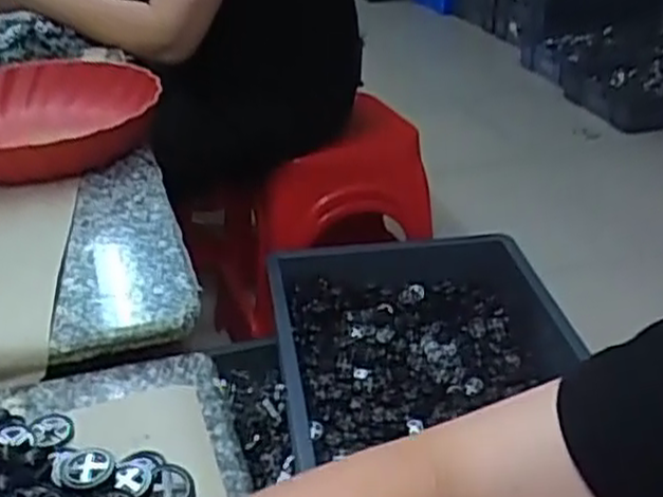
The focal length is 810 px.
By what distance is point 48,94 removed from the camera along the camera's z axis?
2.792 feet

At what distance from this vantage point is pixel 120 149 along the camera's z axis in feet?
2.39

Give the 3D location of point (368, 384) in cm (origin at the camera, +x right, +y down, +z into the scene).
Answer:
(5.4, 19.8, 119.1)

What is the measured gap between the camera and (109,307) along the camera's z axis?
0.55 meters

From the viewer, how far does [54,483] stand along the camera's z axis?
1.351 feet

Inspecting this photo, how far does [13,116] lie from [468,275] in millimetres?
764

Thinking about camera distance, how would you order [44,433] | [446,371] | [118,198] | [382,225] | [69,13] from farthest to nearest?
[382,225] > [446,371] > [69,13] > [118,198] > [44,433]

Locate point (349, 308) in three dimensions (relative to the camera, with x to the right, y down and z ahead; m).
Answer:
(0.028, 0.093, 1.267)

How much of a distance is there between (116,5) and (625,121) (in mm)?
2127

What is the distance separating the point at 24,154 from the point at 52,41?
0.40 m

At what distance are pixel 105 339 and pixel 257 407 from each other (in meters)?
0.63

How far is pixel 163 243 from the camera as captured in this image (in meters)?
0.62

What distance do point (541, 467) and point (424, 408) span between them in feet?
2.92

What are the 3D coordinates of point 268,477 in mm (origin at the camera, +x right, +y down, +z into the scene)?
(-85, 307, 1090)

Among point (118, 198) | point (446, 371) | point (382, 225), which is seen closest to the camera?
point (118, 198)

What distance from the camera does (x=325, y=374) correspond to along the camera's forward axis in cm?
119.1

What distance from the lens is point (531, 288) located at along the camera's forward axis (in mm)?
1322

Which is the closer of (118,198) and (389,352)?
(118,198)

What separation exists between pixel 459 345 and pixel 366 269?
0.19 meters

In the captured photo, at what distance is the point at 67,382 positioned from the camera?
1.680 ft

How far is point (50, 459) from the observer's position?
0.42 meters

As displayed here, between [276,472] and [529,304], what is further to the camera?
[529,304]

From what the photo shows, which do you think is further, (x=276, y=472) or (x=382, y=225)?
(x=382, y=225)
